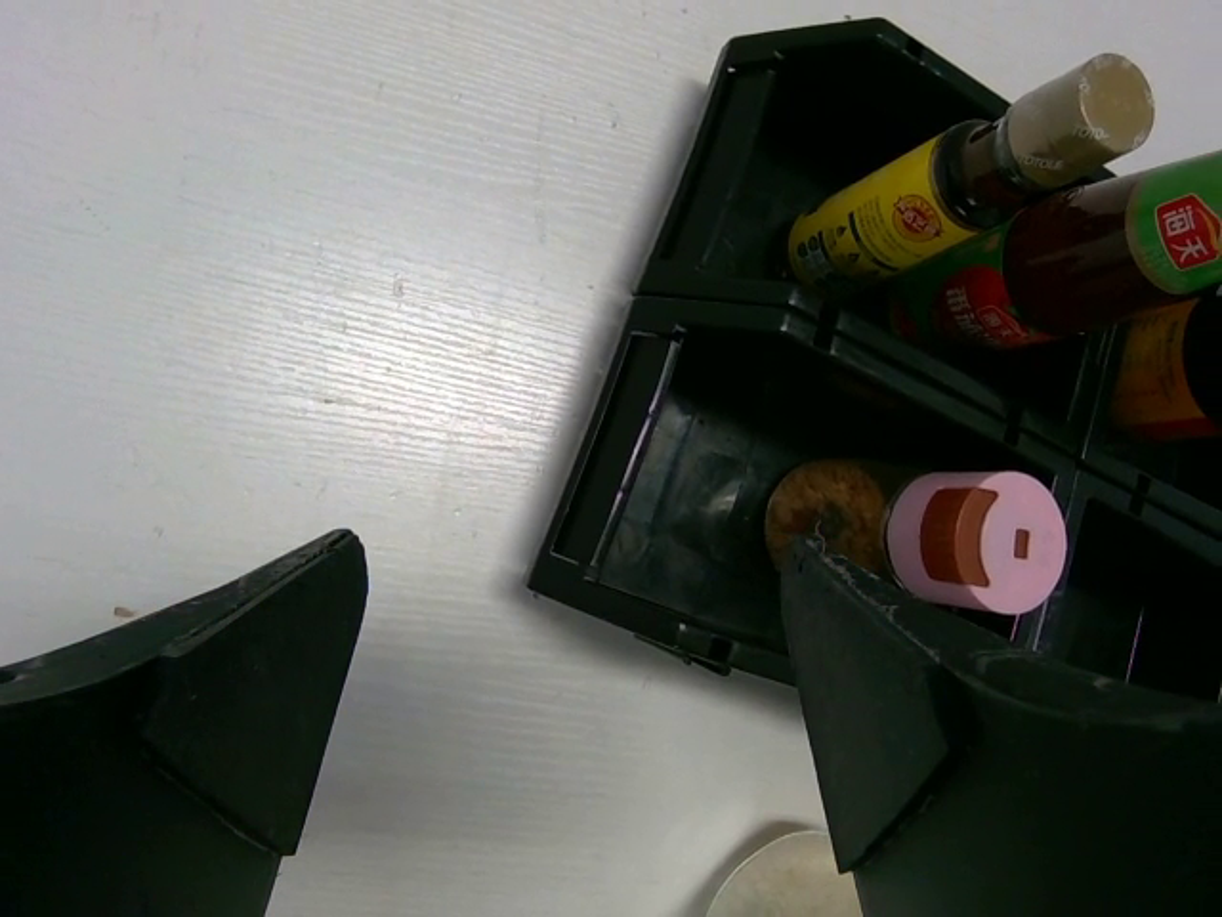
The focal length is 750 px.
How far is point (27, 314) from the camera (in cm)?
25.6
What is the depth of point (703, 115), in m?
0.338
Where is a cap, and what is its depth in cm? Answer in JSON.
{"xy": [978, 539], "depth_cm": 23.7}
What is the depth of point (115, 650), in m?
0.087
